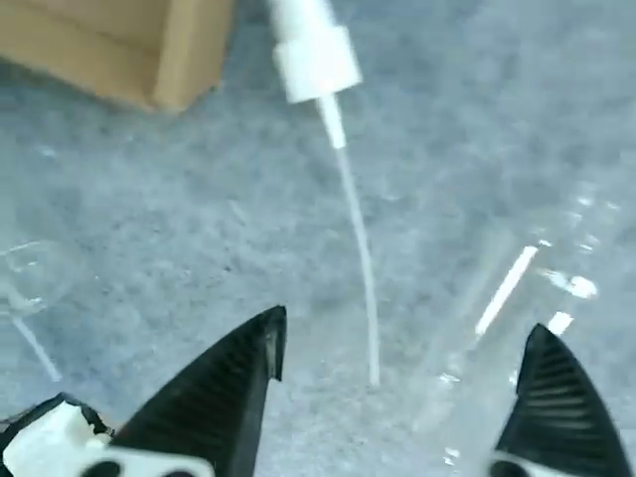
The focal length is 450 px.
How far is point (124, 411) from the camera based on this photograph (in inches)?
9.15

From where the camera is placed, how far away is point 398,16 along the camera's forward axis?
0.14 m

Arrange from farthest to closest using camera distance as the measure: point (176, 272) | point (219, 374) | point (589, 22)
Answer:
point (176, 272)
point (589, 22)
point (219, 374)

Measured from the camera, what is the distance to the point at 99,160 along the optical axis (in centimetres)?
16.9

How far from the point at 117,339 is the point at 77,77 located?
13.5 centimetres

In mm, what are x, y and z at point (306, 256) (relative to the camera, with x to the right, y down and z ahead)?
(-9, 7, 180)

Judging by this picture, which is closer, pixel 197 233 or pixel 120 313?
pixel 197 233

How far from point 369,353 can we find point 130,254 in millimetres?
111

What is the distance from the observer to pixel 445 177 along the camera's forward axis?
15.9 centimetres

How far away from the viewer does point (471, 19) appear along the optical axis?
0.14 m

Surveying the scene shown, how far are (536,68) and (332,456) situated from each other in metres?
0.20

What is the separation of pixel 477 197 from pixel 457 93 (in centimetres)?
3.7

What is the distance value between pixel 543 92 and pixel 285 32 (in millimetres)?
83

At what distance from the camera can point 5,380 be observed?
0.23m

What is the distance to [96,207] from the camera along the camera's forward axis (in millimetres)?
179

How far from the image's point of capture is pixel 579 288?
0.17 m

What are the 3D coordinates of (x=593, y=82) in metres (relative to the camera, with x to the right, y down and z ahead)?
(0.084, -0.049, 0.142)

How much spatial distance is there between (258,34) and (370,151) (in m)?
0.05

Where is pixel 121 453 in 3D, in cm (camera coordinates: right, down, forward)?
(-3.4, 3.5, 7.3)

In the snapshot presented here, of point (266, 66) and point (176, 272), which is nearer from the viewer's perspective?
point (266, 66)

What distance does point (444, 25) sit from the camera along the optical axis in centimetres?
13.8

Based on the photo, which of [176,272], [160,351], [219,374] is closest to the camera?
[219,374]

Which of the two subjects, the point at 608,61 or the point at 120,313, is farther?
the point at 120,313
